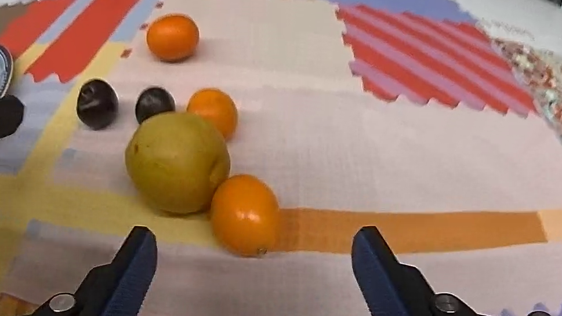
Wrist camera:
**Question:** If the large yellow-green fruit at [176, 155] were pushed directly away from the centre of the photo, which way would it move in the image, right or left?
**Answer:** Left.

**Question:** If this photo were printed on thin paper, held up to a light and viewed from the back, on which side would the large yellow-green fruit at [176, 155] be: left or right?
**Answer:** Right.

